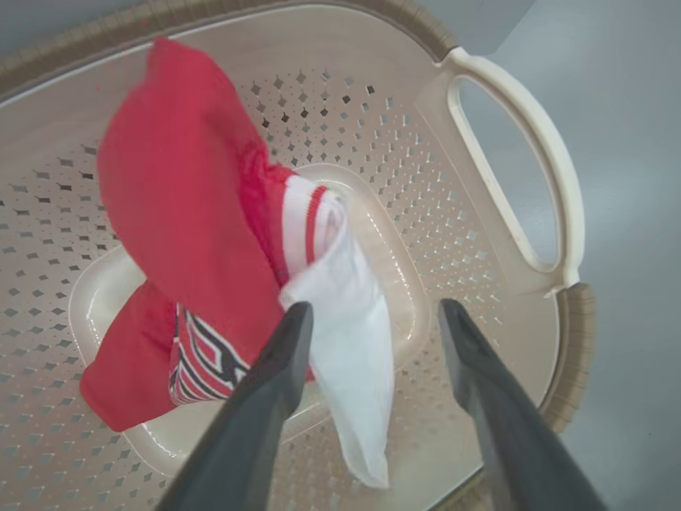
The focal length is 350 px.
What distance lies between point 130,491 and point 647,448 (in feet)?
1.303

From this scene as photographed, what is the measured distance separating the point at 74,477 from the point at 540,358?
223 millimetres

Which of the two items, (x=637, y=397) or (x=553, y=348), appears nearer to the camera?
(x=553, y=348)

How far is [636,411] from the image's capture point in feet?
0.926

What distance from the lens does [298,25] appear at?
106 millimetres

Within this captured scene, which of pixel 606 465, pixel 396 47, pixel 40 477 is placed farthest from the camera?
pixel 606 465

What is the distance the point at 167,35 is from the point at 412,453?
0.187 m

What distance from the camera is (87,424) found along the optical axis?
185 millimetres

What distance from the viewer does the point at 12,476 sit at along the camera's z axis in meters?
0.168

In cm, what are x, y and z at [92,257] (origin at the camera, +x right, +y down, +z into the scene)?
(-12.8, 0.1, 18.8)

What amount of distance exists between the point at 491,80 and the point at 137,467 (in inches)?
9.36

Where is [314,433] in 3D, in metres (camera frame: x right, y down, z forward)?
(-0.015, 0.103, 0.205)

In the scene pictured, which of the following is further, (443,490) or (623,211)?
(623,211)

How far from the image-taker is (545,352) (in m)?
0.113

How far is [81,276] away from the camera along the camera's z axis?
0.617 feet

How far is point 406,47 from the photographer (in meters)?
0.105

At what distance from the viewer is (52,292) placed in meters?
0.184

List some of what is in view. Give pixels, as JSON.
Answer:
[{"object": "basket", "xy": [379, 128]}, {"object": "side handle", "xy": [560, 177]}]
